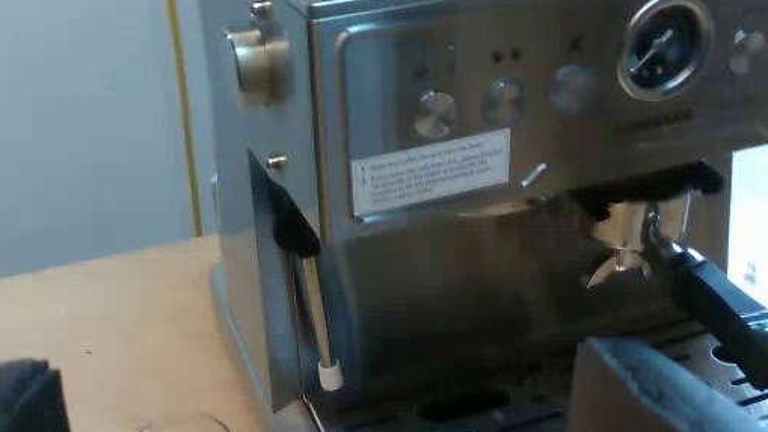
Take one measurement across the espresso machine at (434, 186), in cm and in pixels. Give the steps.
True span ≈ 29.8 cm
Edge pixels: (213, 189), (729, 184)
Span in pixels = √((729 - 213)² + (189 - 184)²) = 516 px
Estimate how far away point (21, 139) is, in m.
1.14
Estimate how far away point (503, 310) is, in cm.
56.3
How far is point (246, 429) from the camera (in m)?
0.60
